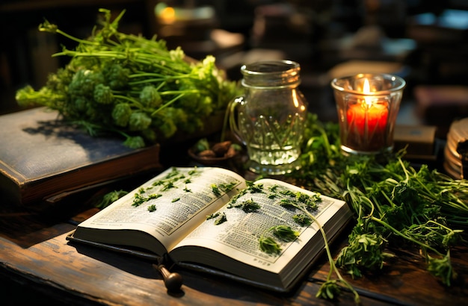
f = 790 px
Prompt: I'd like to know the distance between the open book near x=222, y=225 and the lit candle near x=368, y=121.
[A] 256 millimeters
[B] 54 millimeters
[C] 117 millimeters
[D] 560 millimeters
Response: A

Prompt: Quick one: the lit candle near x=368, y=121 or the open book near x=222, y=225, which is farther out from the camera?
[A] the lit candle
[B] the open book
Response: A

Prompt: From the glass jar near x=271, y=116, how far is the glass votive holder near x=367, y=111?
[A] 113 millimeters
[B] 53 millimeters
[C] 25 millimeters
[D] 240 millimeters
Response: A

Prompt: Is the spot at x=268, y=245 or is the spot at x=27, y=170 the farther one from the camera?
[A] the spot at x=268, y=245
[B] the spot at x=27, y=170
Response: B

